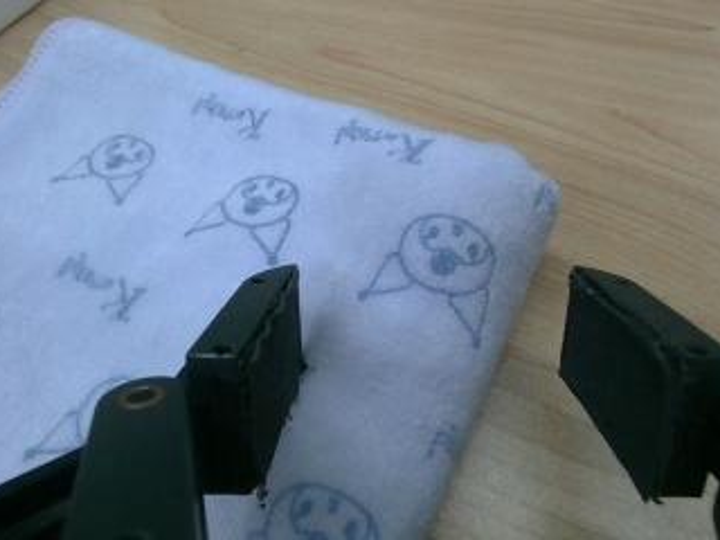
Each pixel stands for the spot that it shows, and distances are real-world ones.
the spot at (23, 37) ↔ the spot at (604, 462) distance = 11.7 inches.
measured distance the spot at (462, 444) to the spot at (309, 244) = 2.2 inches.
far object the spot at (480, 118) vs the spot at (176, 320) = The spot at (480, 118).
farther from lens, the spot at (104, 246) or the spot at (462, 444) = The spot at (104, 246).
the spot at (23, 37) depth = 9.5 inches.
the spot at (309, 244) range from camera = 4.5 inches.
